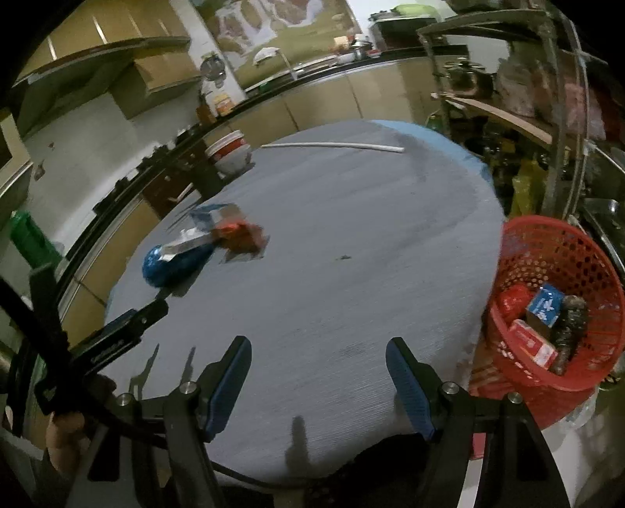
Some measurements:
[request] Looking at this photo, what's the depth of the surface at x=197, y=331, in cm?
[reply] about 26 centimetres
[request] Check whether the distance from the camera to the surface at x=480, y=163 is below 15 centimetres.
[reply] nope
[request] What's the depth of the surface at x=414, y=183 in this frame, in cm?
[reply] about 28 centimetres
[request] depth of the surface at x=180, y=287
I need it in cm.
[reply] about 34 centimetres
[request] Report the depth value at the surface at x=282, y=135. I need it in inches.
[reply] about 55 inches
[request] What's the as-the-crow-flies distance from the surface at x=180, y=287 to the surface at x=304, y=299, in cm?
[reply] about 24 centimetres
